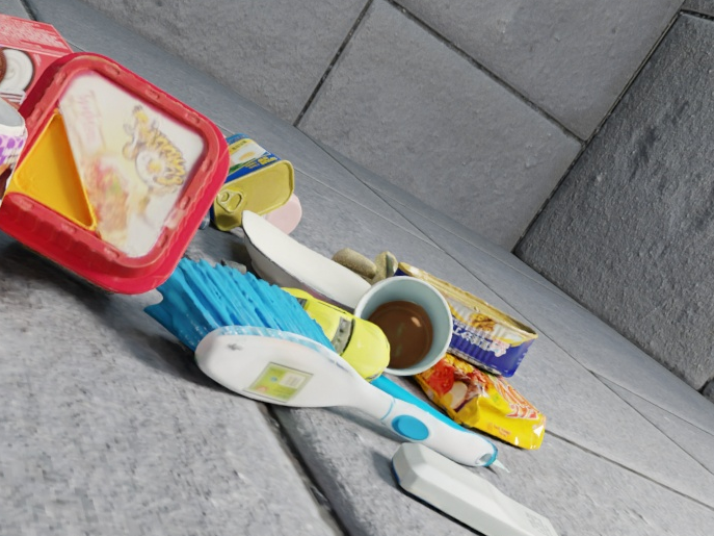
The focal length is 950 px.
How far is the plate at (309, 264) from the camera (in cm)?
93.3
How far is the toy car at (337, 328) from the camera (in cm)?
71.8
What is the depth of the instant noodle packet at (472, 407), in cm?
88.5
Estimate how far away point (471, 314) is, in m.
0.876
